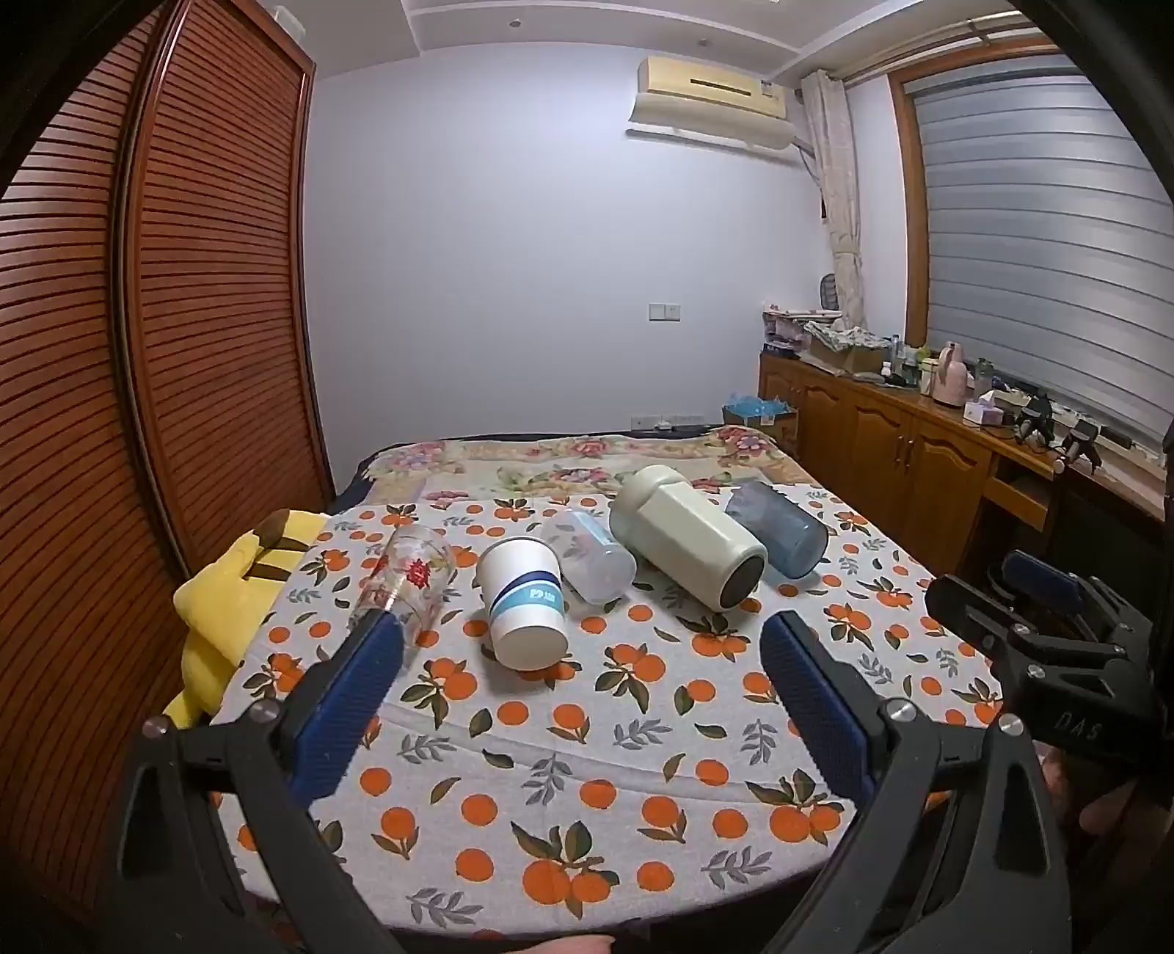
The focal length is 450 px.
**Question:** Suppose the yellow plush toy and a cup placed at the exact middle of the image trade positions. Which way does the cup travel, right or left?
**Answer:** left

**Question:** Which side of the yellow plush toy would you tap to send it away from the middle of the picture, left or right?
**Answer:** right

